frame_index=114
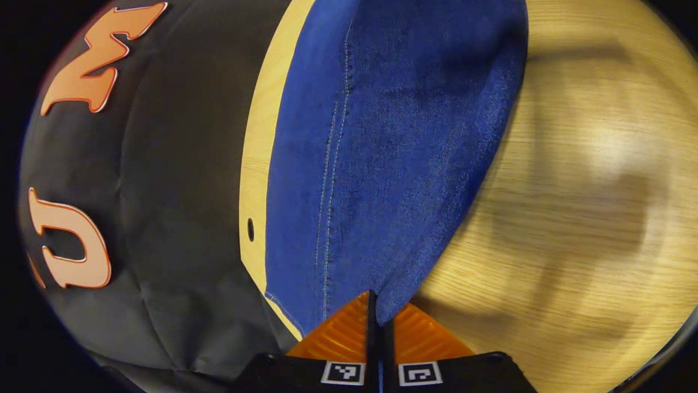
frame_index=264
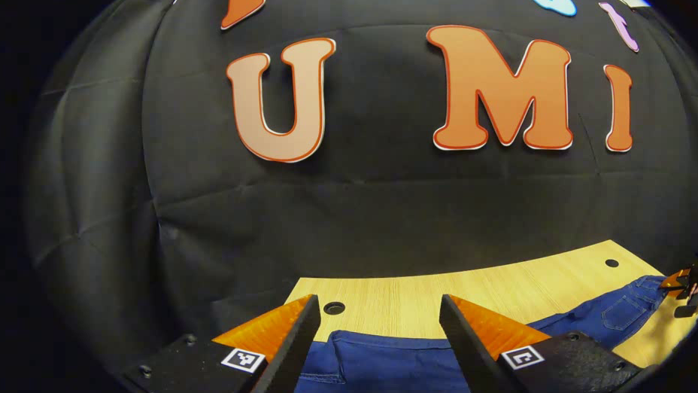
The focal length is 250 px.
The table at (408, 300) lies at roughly 22.1 inches from the camera.
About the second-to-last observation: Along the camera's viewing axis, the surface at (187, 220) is 17.9 inches out.
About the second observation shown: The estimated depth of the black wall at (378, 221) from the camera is 23.1 inches.
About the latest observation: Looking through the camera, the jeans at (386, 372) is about 13.4 inches away.
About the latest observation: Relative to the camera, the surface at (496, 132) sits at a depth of 16.6 inches.
